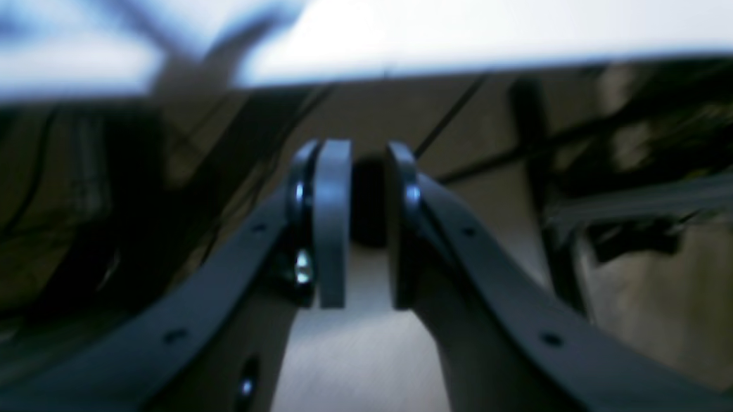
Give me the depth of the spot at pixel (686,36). 280 mm.
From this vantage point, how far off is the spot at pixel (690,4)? 286 mm.
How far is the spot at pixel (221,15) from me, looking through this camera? 175 mm.
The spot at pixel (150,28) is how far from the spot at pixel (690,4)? 366 mm.
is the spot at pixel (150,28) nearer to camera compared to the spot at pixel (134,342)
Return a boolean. False
